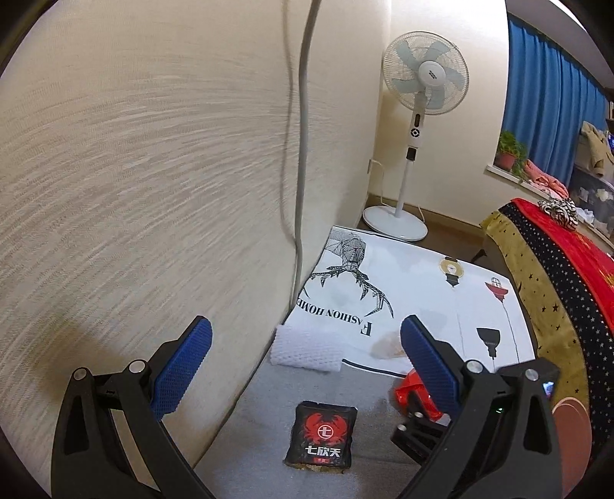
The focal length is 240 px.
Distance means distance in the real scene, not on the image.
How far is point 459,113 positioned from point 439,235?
0.773m

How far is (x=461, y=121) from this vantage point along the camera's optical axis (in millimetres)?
1018

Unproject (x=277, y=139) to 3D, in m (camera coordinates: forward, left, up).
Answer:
(0.179, 0.025, 0.091)

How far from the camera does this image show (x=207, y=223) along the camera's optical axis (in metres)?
0.129

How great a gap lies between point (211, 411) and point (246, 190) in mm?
205

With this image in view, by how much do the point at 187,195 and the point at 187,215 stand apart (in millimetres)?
11

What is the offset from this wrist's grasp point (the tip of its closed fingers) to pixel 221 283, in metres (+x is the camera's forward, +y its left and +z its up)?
(0.029, 0.061, 0.011)

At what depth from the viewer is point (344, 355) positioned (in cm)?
28.9

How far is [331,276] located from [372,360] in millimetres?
172

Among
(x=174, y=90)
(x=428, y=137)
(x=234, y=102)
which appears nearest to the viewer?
(x=174, y=90)

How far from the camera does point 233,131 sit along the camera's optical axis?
123mm

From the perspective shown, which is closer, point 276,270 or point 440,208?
point 276,270

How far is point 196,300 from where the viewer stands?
13.5 centimetres

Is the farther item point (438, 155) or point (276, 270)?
point (438, 155)

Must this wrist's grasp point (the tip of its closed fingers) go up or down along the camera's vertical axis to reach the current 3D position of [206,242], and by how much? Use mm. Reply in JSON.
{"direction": "up", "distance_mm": 40}

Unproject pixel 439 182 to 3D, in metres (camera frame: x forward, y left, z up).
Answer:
(1.277, -0.829, 0.429)

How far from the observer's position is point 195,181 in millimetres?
109

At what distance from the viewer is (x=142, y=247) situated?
0.284 ft

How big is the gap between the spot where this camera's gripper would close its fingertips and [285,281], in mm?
175

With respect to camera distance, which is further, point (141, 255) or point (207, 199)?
point (207, 199)

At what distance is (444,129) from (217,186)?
1.451m

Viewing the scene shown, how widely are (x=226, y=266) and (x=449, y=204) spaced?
5.096 feet

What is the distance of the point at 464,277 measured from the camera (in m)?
0.431

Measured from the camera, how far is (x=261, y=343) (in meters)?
0.271

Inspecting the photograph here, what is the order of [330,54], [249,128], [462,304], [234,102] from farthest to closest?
[462,304] > [330,54] > [249,128] > [234,102]

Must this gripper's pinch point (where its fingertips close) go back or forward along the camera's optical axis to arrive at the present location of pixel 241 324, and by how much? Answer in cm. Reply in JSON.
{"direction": "forward", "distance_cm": 7.8}

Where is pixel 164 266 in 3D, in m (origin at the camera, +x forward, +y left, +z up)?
(0.103, 0.072, -0.008)
